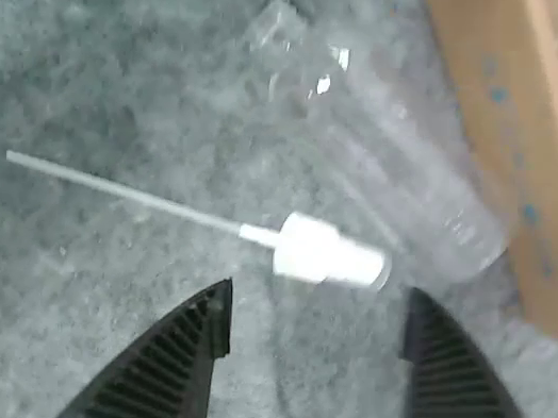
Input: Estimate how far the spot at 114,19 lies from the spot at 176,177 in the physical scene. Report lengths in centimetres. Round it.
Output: 6cm.
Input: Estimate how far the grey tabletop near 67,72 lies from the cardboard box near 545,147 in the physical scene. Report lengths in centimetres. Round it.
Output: 16cm.
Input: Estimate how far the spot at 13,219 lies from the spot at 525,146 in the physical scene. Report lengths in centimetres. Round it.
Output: 18cm.
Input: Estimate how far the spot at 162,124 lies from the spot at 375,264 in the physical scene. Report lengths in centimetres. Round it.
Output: 10cm.
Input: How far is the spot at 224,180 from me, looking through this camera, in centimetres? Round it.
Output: 18cm.
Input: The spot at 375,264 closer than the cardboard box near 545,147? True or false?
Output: False.
